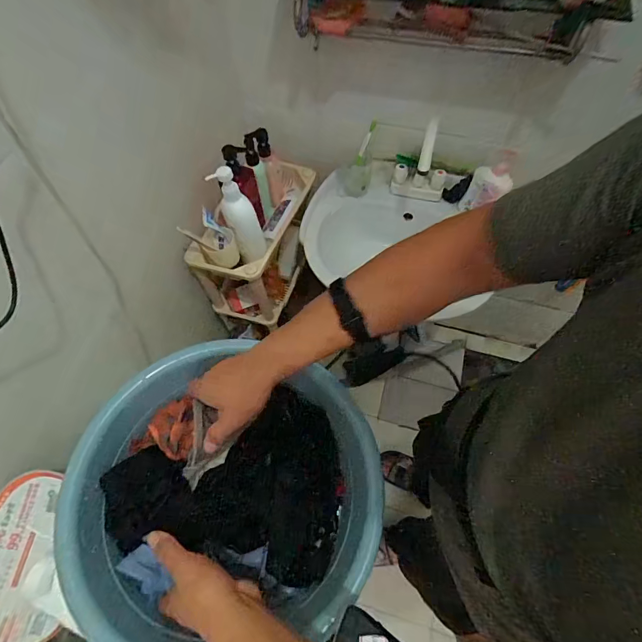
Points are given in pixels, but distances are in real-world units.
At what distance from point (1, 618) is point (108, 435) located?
0.319m

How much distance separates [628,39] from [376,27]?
49.1 cm

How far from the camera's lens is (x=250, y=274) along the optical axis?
91.5 centimetres

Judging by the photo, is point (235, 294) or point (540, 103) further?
point (235, 294)

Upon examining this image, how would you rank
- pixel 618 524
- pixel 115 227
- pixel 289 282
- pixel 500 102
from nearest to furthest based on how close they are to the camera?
pixel 618 524 → pixel 500 102 → pixel 115 227 → pixel 289 282

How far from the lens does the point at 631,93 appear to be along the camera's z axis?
2.785ft

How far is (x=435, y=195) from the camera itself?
1088 millimetres

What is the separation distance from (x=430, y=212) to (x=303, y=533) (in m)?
0.913

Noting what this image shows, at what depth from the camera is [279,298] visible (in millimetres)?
1168

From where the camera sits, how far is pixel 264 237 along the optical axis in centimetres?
99.1

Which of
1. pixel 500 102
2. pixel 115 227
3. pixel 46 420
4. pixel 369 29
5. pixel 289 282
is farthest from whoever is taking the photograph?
pixel 289 282

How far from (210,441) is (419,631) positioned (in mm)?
1208

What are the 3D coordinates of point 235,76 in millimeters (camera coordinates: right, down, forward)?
(-243, -694, 1074)

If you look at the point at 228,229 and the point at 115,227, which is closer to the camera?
the point at 228,229

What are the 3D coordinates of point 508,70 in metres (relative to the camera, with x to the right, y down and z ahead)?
(0.406, -0.544, 0.823)

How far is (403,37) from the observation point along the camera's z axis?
2.646ft

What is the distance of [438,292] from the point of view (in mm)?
412

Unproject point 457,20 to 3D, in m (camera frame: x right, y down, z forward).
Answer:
(0.264, -0.580, 0.732)

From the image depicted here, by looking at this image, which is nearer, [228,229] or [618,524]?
[618,524]

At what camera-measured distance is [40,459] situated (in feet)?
2.345

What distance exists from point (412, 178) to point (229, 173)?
558mm

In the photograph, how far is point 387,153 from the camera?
3.594 ft

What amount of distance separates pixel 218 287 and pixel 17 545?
71.3 centimetres
